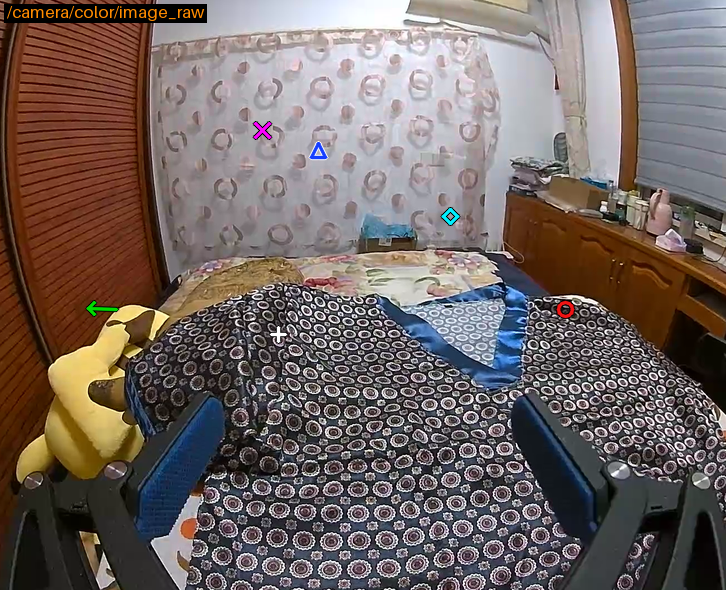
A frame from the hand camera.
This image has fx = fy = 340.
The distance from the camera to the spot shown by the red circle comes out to 472 mm.
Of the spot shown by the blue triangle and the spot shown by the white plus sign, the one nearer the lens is the spot shown by the white plus sign.
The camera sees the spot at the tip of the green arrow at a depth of 718 mm.
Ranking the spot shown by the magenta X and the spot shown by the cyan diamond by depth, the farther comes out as the spot shown by the cyan diamond.
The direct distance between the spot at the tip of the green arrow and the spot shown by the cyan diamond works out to 2005 mm.
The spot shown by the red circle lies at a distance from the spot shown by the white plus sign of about 421 mm.
